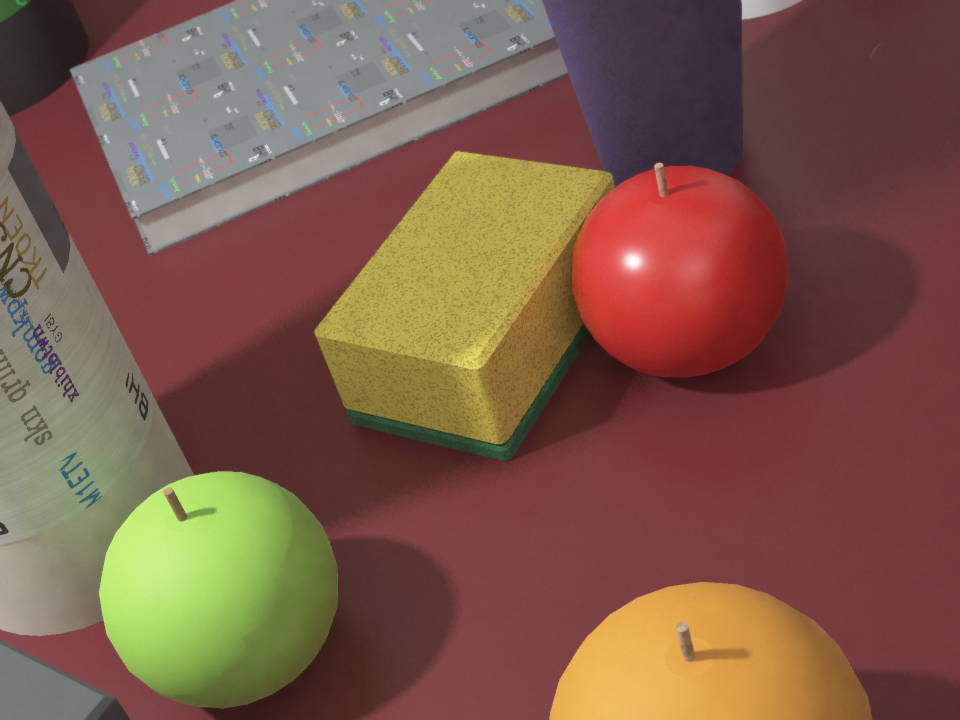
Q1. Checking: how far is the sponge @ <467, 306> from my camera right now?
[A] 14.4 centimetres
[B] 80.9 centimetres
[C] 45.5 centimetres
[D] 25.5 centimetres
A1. C

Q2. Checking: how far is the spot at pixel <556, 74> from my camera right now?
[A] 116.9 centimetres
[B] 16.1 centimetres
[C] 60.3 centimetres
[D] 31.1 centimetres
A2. C

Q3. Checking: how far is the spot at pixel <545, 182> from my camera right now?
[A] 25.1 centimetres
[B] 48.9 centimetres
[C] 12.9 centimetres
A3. B

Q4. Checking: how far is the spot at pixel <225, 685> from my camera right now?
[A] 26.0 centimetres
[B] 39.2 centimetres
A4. B

